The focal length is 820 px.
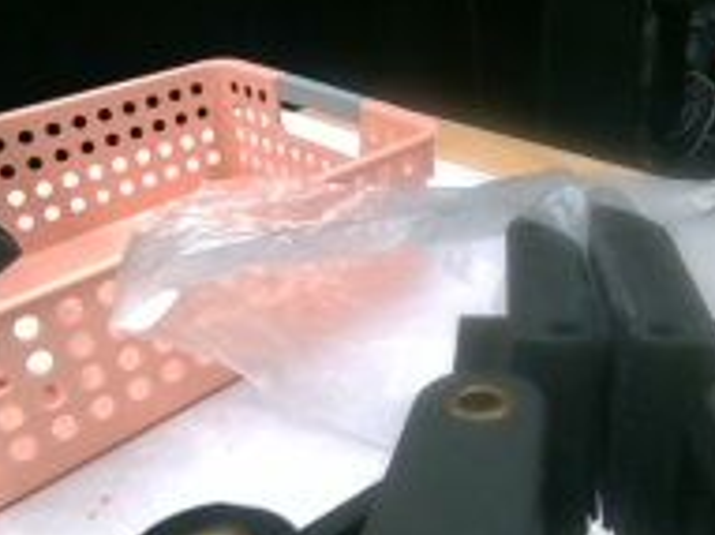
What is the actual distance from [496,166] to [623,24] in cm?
110.9

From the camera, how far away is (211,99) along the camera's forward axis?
1.812 ft

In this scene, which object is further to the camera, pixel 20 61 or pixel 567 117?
pixel 567 117

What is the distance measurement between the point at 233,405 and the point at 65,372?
72 millimetres

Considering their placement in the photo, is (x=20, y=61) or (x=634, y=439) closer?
(x=634, y=439)

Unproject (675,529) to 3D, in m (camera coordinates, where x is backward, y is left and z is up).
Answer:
(-0.078, -0.032, -0.027)

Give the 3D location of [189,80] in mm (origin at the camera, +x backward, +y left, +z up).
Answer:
(-544, 103, 119)

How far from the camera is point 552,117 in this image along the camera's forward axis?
145.5 cm

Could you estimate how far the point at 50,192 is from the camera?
511mm

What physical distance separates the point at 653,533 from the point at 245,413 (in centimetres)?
29.6

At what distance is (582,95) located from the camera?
59.19 inches

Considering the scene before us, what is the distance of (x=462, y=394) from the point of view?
0.073m

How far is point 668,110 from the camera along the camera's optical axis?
1.824 meters

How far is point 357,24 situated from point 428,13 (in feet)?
0.414

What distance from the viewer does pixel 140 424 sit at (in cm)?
35.7

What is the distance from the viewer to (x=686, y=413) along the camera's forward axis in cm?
7.5

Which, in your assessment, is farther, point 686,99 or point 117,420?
point 686,99
